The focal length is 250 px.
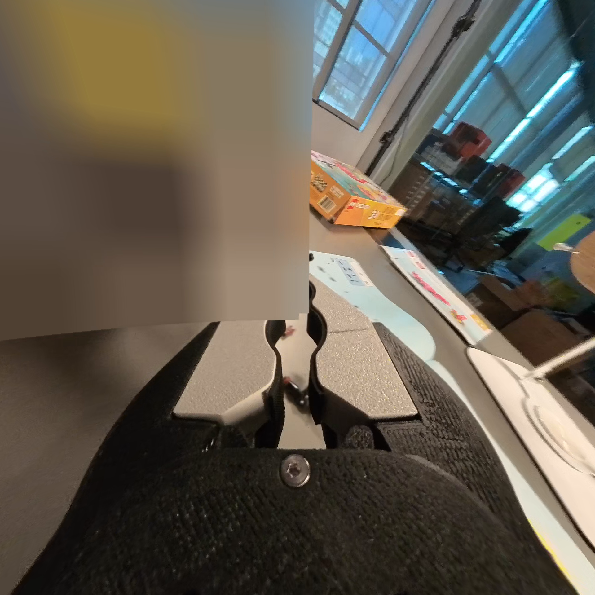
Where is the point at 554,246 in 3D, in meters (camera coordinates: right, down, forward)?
(0.357, -0.070, 0.346)

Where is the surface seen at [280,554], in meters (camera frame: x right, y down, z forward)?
(-0.003, 0.041, 0.040)

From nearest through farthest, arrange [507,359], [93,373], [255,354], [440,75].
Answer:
[255,354]
[93,373]
[507,359]
[440,75]

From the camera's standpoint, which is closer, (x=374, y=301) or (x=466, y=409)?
(x=466, y=409)

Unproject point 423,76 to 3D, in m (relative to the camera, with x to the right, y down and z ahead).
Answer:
(1.388, -2.430, 2.744)

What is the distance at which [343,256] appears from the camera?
39.6 cm

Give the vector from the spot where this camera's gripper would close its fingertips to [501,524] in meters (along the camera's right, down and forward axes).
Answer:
(0.038, 0.055, -0.107)

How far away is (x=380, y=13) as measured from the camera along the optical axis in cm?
244.2

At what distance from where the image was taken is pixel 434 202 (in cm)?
377.1

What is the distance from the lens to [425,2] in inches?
98.33

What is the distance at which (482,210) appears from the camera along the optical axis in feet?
10.593

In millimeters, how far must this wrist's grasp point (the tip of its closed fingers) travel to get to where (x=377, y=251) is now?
378

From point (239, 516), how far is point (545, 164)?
22.357ft

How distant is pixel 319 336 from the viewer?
104 mm

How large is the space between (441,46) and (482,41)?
0.408 meters

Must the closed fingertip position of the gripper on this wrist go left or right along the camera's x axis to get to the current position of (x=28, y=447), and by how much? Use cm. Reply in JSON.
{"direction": "left", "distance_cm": 11.6}

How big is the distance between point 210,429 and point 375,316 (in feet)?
0.831

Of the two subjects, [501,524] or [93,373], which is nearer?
[501,524]

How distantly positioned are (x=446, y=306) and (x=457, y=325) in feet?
0.162

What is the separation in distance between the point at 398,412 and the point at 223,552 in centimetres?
4.7

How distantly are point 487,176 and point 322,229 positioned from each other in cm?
484.2

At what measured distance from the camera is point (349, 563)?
0.129ft

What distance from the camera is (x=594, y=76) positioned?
140.83 inches

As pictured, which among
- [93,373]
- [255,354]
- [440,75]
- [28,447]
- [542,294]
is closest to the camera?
[255,354]

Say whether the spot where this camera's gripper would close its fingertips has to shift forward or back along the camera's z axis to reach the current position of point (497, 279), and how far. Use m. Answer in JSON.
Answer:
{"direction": "forward", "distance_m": 2.411}

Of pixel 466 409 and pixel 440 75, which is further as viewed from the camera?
pixel 440 75

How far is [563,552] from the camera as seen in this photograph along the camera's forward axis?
0.197 metres
